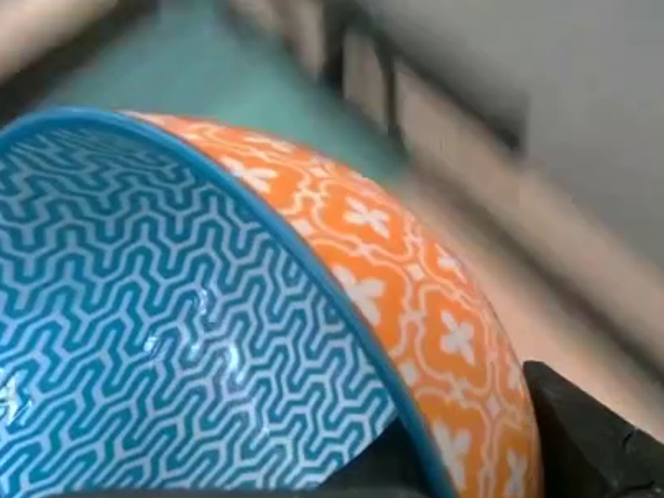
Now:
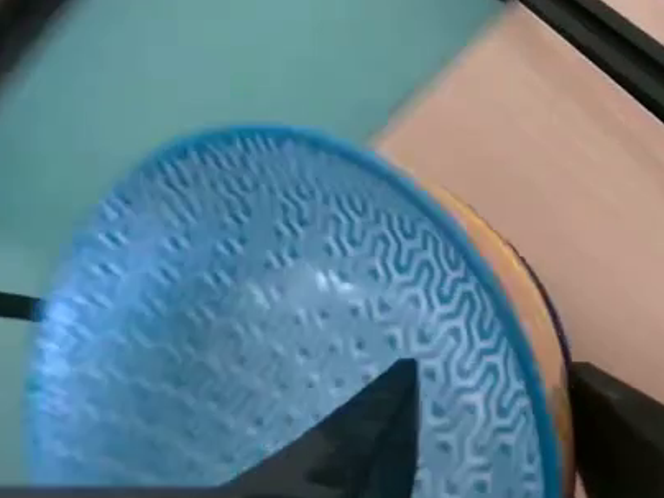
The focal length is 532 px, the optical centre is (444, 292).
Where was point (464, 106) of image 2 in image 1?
hidden
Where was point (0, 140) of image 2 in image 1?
out of view
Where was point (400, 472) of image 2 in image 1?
on the gripper
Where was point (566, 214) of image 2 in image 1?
hidden
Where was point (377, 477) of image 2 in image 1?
on the gripper
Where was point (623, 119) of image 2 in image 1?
hidden
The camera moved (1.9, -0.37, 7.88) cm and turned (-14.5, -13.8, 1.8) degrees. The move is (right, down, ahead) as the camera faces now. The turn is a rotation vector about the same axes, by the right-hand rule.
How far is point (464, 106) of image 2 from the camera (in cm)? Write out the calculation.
In image 1: hidden, so can't triangulate
Depth ~ 21.9 cm
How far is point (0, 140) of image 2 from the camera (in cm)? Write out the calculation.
In image 1: out of view, so can't triangulate
Depth ~ 36.3 cm
